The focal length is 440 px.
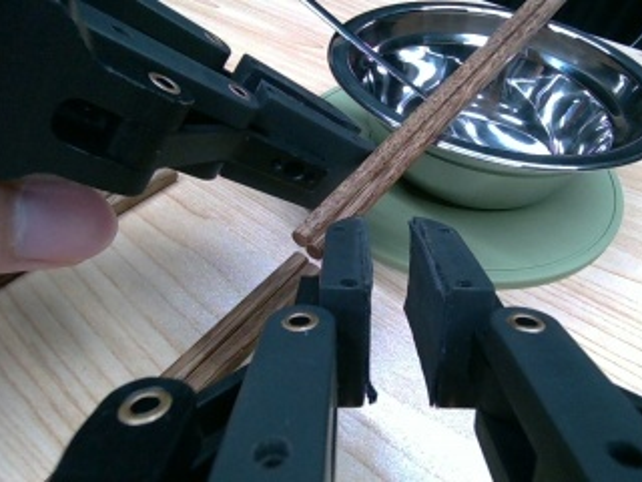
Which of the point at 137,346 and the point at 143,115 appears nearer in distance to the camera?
the point at 143,115

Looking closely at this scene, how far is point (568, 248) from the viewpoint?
0.561ft

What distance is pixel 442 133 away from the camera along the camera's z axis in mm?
136

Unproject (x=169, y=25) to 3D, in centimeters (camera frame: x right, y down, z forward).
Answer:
(-3.6, -5.2, 10.7)

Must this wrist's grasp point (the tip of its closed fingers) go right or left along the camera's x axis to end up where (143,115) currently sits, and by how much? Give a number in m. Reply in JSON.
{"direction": "left", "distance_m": 0.046}

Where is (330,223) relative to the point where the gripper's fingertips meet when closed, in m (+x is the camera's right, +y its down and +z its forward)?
(-0.015, -0.010, -0.019)

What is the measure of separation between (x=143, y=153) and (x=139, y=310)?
89 mm

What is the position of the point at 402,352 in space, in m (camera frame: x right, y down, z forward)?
(0.027, 0.037, 0.143)

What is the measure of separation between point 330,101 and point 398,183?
0.076 m

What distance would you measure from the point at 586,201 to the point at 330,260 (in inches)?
6.44

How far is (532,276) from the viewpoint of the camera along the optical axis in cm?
16.1

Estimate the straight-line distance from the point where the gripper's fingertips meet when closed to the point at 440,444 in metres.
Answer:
0.057

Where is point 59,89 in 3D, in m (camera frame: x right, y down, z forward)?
(-0.039, -0.022, 0.067)

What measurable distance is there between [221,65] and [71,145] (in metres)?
0.054

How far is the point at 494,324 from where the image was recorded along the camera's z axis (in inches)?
2.54

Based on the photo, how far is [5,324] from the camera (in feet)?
0.485

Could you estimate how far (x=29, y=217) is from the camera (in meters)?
0.080

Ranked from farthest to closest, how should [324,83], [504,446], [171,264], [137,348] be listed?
[324,83] → [171,264] → [137,348] → [504,446]

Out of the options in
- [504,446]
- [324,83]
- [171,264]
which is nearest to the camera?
[504,446]

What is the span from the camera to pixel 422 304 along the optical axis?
0.271 ft

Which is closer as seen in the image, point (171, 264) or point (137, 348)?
point (137, 348)

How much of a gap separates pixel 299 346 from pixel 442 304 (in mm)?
25

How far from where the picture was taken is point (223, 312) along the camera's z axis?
0.152 metres

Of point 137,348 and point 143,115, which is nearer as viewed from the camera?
point 143,115

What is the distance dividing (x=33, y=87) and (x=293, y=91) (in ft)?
0.207

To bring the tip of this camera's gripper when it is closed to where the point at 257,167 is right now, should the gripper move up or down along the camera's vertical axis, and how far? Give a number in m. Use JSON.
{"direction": "up", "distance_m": 0.024}

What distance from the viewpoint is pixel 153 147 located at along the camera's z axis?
0.078 metres
